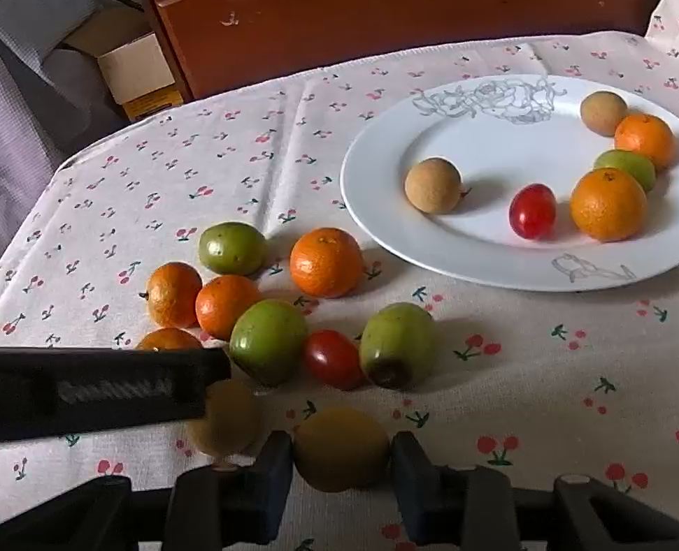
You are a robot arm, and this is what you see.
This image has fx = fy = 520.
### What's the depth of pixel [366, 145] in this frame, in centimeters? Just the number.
29.4

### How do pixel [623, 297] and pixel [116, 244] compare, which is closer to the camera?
pixel [623, 297]

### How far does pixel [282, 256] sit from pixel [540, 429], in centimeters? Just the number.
15.0

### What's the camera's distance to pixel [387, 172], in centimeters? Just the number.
27.6

